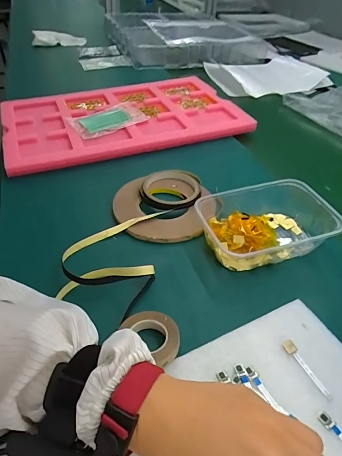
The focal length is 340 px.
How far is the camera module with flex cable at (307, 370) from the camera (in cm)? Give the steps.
Endpoints: (285, 340), (329, 399)
Real span ~ 7.0 cm
Apparent span = sqrt((329 - 285)**2 + (399 - 340)**2) = 74 px
Depth = focal length * real span / apparent span = 340 * 7.0 / 74 = 32.2 cm
